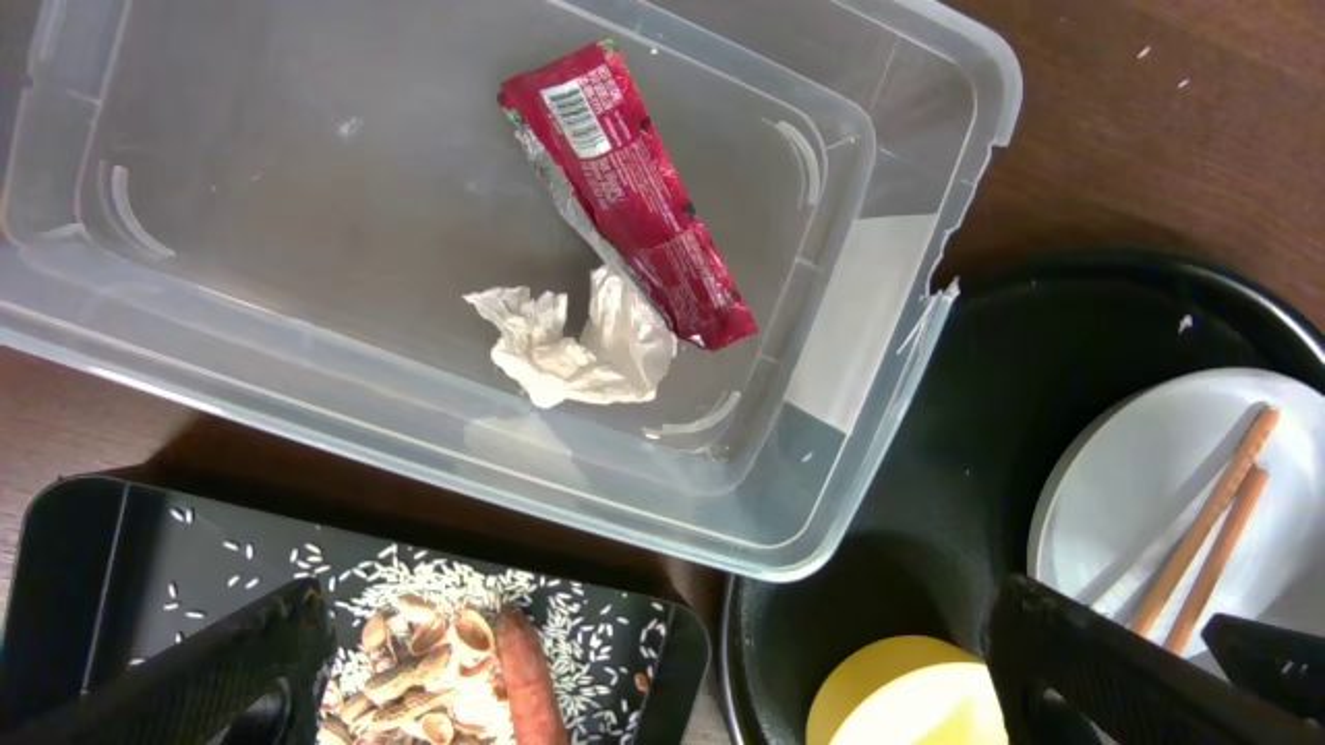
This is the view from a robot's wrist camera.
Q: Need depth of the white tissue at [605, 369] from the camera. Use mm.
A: 273 mm
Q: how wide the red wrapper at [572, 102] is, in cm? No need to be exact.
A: 4 cm
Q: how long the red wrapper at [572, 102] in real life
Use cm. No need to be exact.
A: 13 cm
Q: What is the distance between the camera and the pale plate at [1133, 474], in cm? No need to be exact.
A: 35 cm
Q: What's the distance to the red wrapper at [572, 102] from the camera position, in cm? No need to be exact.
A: 27 cm
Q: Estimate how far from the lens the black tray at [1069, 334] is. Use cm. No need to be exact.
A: 33 cm
